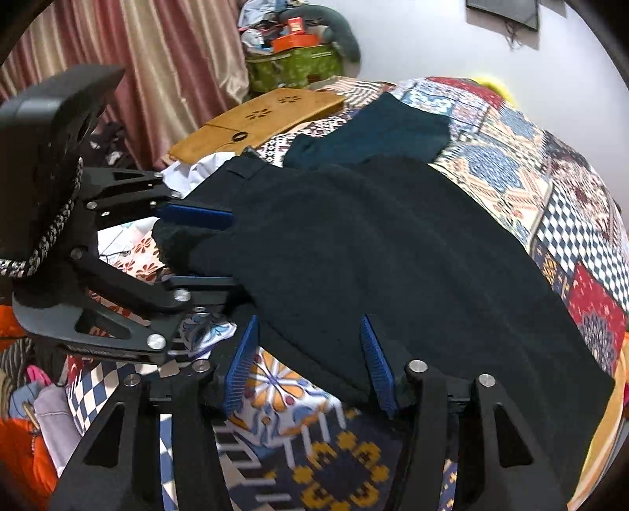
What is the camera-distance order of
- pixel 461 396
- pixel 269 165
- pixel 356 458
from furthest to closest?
pixel 269 165
pixel 356 458
pixel 461 396

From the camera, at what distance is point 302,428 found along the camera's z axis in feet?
0.303

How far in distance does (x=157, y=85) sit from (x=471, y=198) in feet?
5.249

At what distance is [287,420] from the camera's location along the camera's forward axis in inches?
3.72

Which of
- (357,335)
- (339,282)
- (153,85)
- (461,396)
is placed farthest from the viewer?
(153,85)

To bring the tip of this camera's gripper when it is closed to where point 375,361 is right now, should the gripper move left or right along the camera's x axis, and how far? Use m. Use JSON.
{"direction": "right", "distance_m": 0.026}

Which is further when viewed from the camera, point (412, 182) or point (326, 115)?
point (326, 115)

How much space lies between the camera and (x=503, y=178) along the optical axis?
233 millimetres

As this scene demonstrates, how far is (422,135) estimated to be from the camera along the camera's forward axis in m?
0.367

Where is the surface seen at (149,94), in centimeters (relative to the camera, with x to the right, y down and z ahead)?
(-91.3, -96.4, 92.4)

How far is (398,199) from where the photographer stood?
0.182 metres

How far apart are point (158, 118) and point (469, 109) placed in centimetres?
150.5

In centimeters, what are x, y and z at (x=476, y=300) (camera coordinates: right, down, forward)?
(10.0, 2.3, 11.8)

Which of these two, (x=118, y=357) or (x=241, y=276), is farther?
(x=241, y=276)

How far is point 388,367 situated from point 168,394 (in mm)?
78

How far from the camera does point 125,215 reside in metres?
0.113

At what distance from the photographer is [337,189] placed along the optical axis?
18.9 cm

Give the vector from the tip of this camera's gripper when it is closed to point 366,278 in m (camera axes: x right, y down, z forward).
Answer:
(0.032, -0.027, 0.006)

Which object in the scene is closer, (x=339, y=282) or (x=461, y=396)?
(x=461, y=396)

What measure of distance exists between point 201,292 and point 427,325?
0.387 feet

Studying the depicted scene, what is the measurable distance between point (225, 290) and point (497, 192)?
31.4cm

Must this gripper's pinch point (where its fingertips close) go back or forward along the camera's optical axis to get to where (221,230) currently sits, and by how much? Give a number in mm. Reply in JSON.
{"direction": "forward", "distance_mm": 43}

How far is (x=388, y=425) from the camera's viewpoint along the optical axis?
0.092 metres

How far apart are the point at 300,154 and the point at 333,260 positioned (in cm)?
29.7

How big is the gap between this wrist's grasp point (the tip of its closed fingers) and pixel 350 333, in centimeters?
2.4

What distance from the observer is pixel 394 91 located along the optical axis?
0.524 m

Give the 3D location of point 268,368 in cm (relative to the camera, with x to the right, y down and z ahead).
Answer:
(-2.0, 5.3, 11.2)
